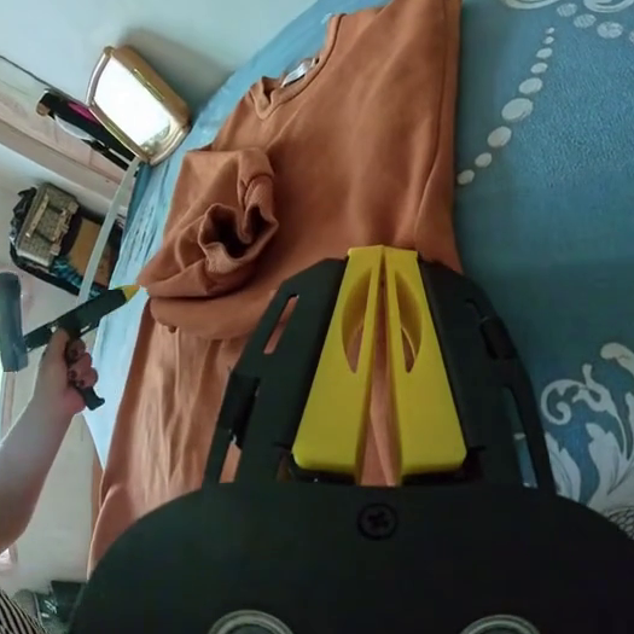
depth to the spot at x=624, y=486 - 7 centimeters
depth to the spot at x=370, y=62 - 20 centimeters
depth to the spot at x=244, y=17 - 49 centimeters
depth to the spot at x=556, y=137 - 12 centimeters
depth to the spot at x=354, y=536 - 5 centimeters
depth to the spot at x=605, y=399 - 9 centimeters
